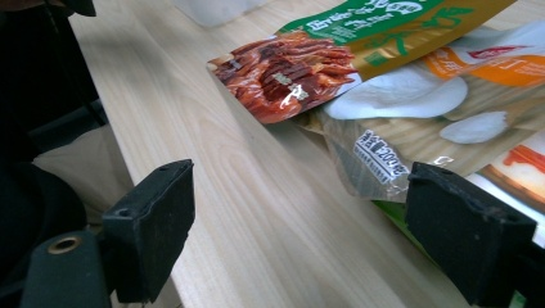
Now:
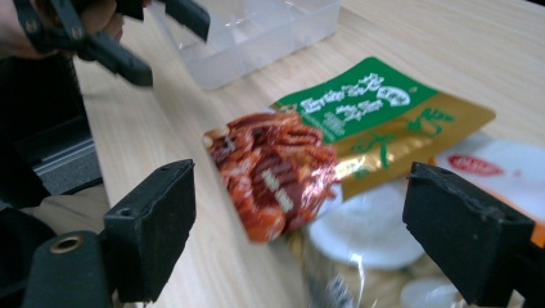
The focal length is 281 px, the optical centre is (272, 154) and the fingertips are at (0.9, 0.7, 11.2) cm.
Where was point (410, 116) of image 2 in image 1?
[424, 18]
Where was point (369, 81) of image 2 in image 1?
[376, 2]
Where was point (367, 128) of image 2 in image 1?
[380, 31]
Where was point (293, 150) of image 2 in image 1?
[303, 56]
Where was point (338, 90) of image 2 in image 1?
[345, 12]
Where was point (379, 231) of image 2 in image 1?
[406, 96]
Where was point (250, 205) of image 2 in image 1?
[261, 102]
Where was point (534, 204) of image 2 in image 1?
out of view
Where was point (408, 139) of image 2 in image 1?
[425, 32]
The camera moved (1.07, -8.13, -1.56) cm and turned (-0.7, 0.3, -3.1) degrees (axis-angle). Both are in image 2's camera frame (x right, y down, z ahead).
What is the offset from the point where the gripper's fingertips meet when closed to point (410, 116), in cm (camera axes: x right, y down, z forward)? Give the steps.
In image 1: (424, 18)
Lens distortion: small
Corrected for the turn = (424, 18) rotated by (0.7, -0.3, 3.1) degrees = (430, 23)
Parallax in y = 23 - 116 = -93 px
Pixels from centre = 23 - 154 = -131 px
Depth = (focal length * move down - pixels from centre * move ahead) / parallax = (281 * (-8.13) - (-131) * (-1.56)) / (-93) = (-2284.53 - 204.36) / (-93) = -2488.89 / (-93) = 26.8 cm
Right of the camera ≈ 13.3 cm
Down from the camera ≈ -3.6 cm
Offset = (right, down, depth) - fingertips = (13.3, -3.6, 26.8) - (0.9, 0.7, 11.2) = (12.4, -4.3, 15.6) cm
If I closed now, would that point be between the fingertips? no
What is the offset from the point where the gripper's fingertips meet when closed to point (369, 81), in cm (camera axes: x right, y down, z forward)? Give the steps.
In image 1: (376, 2)
Lens distortion: small
Corrected for the turn = (376, 2) rotated by (0.7, -0.3, 3.1) degrees = (383, 4)
Parallax in y = 4 - 81 = -77 px
Pixels from centre = 4 - 154 = -150 px
Depth = (focal length * move down - pixels from centre * move ahead) / parallax = (281 * (-8.13) - (-150) * (-1.56)) / (-77) = (-2284.53 - 234) / (-77) = -2518.53 / (-77) = 32.7 cm
Right of the camera ≈ 11.4 cm
Down from the camera ≈ -8.5 cm
Offset = (right, down, depth) - fingertips = (11.4, -8.5, 32.7) - (0.9, 0.7, 11.2) = (10.5, -9.2, 21.5) cm
If I closed now, would that point be between the fingertips? no
